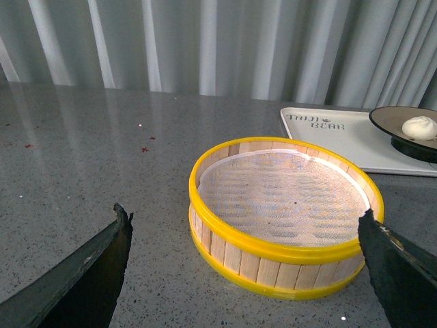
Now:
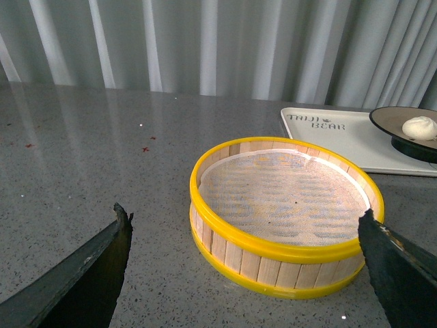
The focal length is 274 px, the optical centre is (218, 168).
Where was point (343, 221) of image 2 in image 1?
[343, 221]
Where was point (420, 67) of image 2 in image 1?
[419, 67]
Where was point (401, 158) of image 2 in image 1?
[401, 158]
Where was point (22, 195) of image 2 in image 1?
[21, 196]
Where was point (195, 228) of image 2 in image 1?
[194, 229]
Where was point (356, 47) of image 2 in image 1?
[355, 47]
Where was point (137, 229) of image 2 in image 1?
[136, 230]
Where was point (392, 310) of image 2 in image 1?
on the gripper
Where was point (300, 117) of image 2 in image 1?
[299, 117]
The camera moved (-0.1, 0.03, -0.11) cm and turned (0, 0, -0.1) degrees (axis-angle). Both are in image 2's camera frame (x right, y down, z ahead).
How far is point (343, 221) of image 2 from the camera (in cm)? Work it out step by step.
Match in image 1: (343, 221)
Lens distortion: small
Without the rotation = (343, 221) rotated by (0, 0, 0.1) degrees = (343, 221)
Shift in x = 343 − 343 = 0 px, too small to triangulate
Estimated depth ≈ 32.0 cm
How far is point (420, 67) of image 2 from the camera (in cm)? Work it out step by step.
Match in image 1: (419, 67)
Lens distortion: small
Without the rotation = (419, 67) rotated by (0, 0, 0.1) degrees = (419, 67)
Shift in x = 419 − 420 = -1 px, too small to triangulate
Estimated depth ≈ 67.1 cm
